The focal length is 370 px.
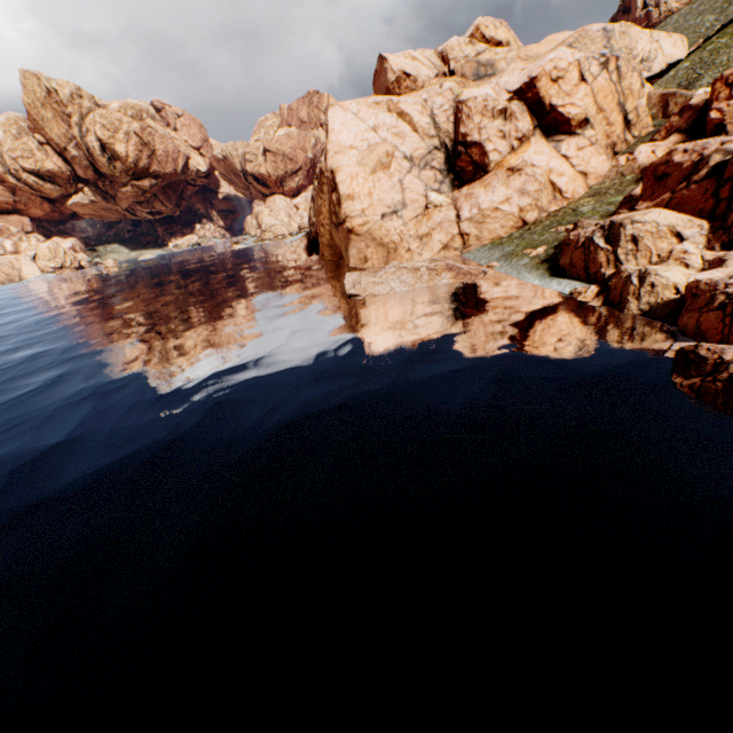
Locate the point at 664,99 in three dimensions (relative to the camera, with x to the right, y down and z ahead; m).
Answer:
(42.94, -38.49, 52.75)

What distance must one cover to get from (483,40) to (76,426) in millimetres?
83052

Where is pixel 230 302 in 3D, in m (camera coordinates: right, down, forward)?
(-14.13, -6.62, 38.16)

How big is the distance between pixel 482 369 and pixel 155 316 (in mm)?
34148

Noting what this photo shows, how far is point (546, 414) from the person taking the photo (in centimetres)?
1366

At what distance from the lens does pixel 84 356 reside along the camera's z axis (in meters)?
28.5

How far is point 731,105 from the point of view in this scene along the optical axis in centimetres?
3756

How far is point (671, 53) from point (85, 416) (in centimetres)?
9604

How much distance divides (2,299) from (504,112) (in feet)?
296

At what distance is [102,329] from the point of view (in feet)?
118

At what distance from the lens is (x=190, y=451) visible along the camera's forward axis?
1474 cm

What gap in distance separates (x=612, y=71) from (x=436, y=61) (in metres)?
31.1

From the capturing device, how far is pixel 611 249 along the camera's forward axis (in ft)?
78.9

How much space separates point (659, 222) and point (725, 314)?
9.86 m

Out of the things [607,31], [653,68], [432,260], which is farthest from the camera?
[653,68]

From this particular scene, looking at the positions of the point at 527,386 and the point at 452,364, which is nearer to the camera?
the point at 527,386

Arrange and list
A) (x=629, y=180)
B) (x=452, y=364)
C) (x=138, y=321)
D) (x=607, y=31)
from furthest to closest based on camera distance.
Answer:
(x=607, y=31)
(x=629, y=180)
(x=138, y=321)
(x=452, y=364)

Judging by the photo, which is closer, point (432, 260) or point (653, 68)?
point (432, 260)

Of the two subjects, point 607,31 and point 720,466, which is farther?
point 607,31

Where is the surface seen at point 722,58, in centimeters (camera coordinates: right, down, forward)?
(5067, -4381, 5222)

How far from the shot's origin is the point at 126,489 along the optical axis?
13180mm

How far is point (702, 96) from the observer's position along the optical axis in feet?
142

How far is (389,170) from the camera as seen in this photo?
49.8 metres
